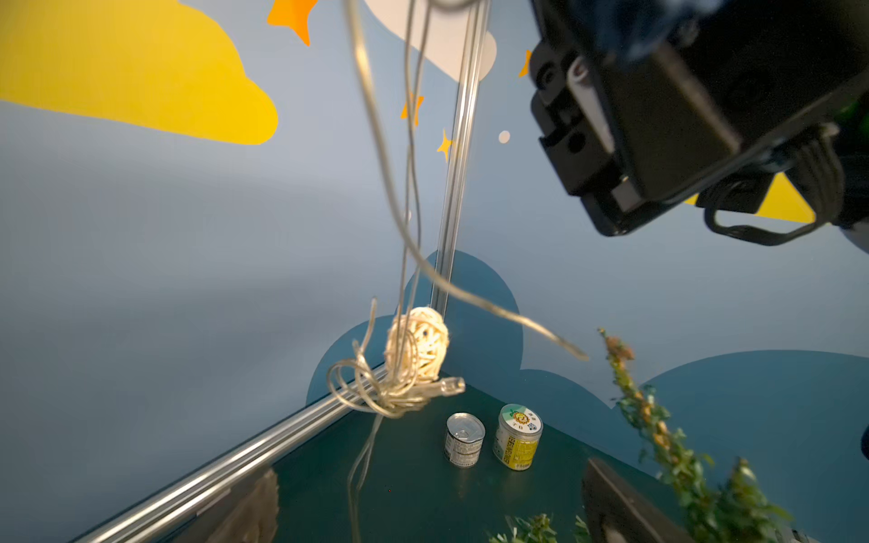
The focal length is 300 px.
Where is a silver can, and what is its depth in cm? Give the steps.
Location: (466, 431)
Edge pixels: (445, 438), (482, 441)
Apparent size = √((482 - 445)² + (441 - 438)²) = 37 px
Actual size ≈ 6.9 cm
Distance = focal length · actual size / apparent size = 300 · 6.9 / 37 = 55.9 cm
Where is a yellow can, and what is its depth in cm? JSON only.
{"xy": [520, 425], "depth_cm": 57.2}
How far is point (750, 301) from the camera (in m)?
0.512
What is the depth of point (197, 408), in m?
0.407
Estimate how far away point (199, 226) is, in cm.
34.7
